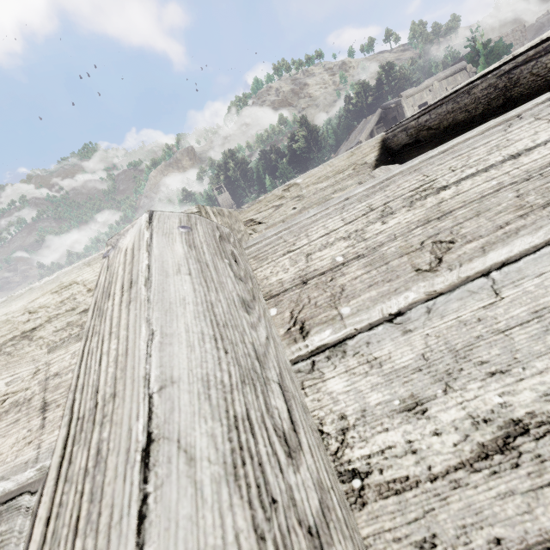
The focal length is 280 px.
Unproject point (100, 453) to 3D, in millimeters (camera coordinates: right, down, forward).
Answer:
(-265, 272, 419)

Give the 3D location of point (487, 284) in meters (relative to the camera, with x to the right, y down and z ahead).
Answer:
(0.55, 0.03, 0.71)

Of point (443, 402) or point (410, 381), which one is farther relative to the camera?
point (410, 381)

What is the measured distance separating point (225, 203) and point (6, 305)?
72.6 metres

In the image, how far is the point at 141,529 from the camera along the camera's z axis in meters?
0.32

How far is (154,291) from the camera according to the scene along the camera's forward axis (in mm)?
646

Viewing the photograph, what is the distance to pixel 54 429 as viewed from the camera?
35.1 inches

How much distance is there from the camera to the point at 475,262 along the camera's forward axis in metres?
0.76

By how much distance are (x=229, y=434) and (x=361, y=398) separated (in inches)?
13.4

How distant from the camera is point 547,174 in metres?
0.87

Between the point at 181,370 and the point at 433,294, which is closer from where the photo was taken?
the point at 181,370

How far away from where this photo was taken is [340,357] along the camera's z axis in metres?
0.72

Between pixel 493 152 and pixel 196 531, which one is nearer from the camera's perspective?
pixel 196 531

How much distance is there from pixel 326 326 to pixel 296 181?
9.97 ft

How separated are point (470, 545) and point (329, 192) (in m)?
3.49

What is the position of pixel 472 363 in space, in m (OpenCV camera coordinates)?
(0.43, 0.20, 0.60)

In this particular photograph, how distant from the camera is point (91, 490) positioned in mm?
387

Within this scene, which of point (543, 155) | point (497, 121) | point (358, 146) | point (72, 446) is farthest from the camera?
point (358, 146)

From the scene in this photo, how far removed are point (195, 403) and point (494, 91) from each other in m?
2.65

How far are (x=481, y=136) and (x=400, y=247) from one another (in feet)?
2.22

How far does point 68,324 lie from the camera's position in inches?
46.6

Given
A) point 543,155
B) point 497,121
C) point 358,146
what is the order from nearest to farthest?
point 543,155, point 497,121, point 358,146

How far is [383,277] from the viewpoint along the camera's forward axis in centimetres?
83
